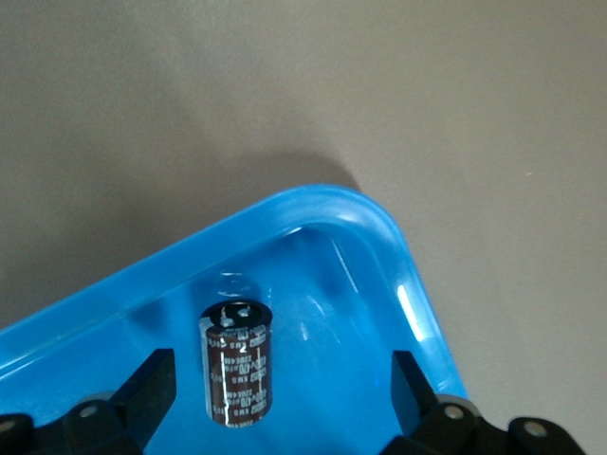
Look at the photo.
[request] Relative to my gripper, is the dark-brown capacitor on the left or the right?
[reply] Looks like left.
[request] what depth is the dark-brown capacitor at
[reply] Somewhere near 147 millimetres.
